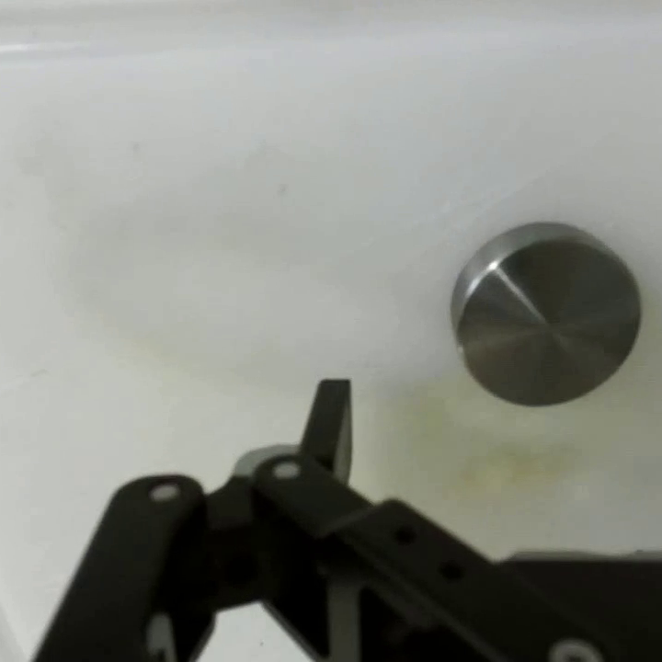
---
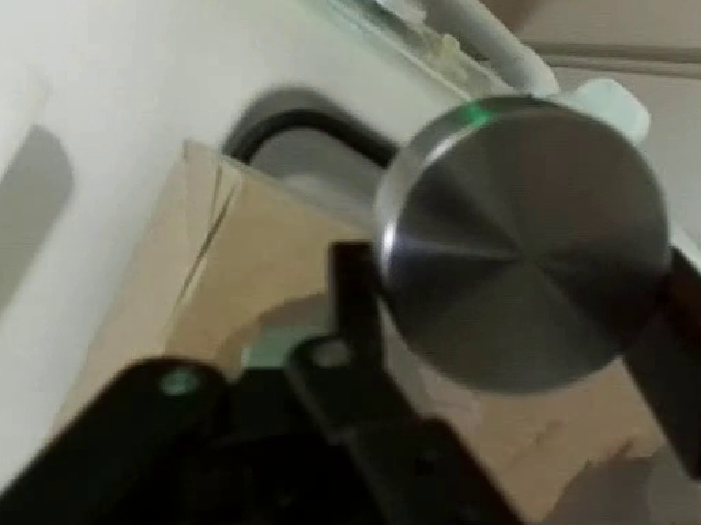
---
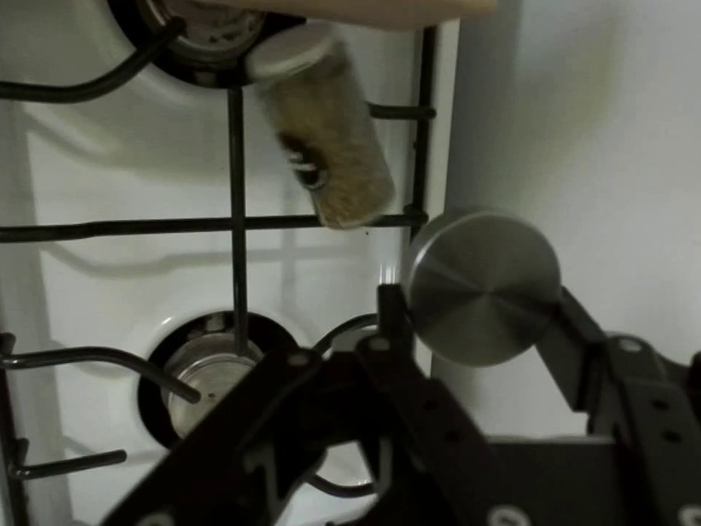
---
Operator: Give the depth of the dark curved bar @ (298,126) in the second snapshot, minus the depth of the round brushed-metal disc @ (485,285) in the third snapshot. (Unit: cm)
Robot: 19.6 cm.
